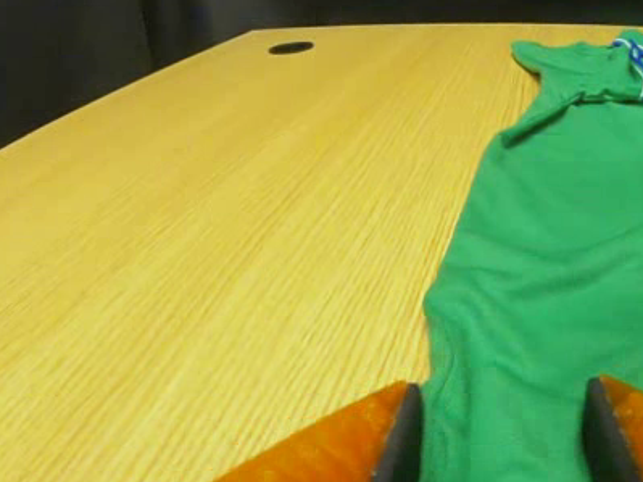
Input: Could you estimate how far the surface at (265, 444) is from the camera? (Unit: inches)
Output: The camera is 6.2 inches from the surface at (265, 444).
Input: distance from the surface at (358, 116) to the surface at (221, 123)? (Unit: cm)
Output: 10.7 centimetres or so.
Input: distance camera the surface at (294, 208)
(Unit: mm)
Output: 266 millimetres.
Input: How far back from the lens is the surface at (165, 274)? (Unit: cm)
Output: I'd estimate 23.7 centimetres.
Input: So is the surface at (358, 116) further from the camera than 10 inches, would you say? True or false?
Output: true
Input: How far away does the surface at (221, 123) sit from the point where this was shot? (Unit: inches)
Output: Close to 15.0 inches.
